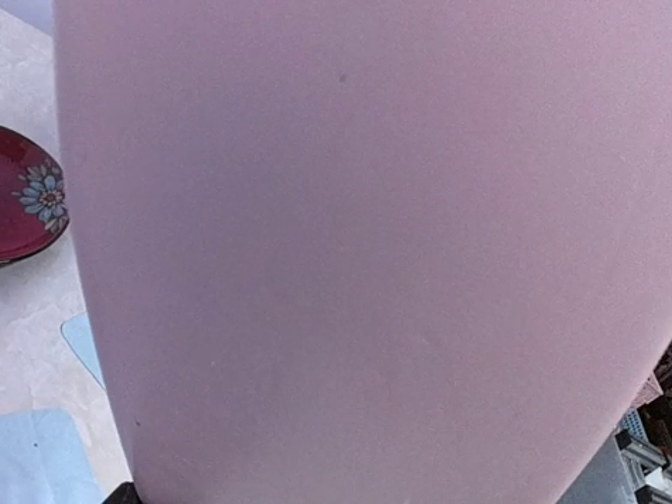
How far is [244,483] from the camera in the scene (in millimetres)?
67

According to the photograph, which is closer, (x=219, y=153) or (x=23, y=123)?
(x=219, y=153)

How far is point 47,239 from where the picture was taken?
0.31 meters

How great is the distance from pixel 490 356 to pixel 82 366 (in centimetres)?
29.2

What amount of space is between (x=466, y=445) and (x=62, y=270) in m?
0.33

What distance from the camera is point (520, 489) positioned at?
6.1cm

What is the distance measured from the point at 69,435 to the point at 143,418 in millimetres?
230

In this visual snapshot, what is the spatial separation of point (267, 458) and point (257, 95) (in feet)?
0.15

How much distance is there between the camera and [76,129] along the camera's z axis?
4.1cm

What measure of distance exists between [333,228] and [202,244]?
1.3 cm

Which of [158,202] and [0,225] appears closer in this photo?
[158,202]

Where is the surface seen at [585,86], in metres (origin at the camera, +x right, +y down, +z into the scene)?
(0.020, -0.013, 0.036)

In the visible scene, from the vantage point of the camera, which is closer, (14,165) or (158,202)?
(158,202)

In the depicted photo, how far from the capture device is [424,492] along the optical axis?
0.06 m

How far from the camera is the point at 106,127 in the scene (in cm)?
4.1

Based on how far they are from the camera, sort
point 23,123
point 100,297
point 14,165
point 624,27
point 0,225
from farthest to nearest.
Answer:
1. point 23,123
2. point 14,165
3. point 0,225
4. point 100,297
5. point 624,27

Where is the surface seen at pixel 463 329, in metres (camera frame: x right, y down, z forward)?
(0.013, 0.008, 0.049)

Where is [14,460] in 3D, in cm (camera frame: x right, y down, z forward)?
(-16.8, 11.0, 20.8)

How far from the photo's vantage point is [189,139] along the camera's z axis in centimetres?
4.1

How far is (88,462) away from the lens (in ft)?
0.77

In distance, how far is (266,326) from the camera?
0.05 m

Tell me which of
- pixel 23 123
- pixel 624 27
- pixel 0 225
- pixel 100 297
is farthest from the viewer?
pixel 23 123

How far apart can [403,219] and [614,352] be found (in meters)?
0.03
